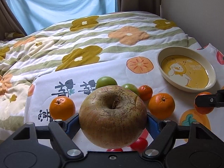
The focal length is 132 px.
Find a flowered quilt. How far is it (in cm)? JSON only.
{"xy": [62, 42], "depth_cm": 93.4}
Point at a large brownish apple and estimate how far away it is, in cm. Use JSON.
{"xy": [113, 116], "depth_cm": 11.1}
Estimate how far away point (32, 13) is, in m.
1.181
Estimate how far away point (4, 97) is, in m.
0.594
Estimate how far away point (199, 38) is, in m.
0.926
